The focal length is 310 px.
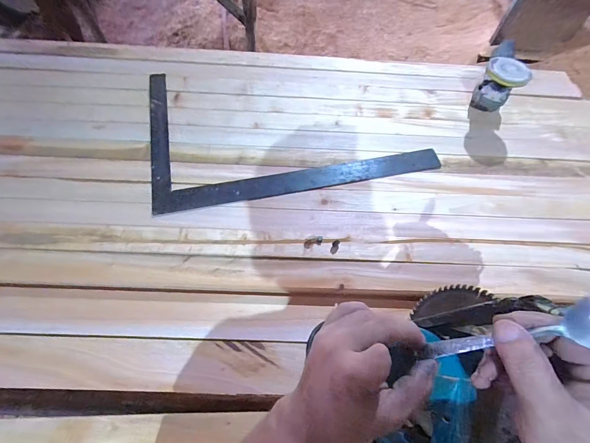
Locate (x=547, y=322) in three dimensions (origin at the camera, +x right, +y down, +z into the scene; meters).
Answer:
(0.187, 0.075, 0.231)

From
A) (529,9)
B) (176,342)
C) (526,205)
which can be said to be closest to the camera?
(176,342)

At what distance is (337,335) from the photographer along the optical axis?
0.271 meters

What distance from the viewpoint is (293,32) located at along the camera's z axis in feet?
7.133

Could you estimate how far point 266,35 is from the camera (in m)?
2.054

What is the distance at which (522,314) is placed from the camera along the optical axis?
241 mm

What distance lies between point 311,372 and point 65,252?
522 millimetres

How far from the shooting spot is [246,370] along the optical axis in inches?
19.99

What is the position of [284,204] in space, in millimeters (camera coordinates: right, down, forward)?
(-20, -34, 628)

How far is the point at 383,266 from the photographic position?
572mm

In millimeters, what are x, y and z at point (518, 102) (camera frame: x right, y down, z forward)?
(553, -295, 772)

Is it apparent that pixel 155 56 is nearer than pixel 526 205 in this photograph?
No

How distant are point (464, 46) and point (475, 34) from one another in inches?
3.75

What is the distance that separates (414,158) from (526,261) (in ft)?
0.957

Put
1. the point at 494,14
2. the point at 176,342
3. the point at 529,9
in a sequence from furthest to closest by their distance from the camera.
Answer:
1. the point at 494,14
2. the point at 529,9
3. the point at 176,342

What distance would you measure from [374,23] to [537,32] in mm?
958

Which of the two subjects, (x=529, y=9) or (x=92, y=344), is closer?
(x=92, y=344)

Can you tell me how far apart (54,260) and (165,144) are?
0.999 ft

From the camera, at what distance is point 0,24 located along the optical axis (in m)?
1.982

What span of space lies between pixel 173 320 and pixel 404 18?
2441mm

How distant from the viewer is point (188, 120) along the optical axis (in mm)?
719

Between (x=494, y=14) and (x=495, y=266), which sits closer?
(x=495, y=266)

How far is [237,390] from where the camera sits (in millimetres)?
498
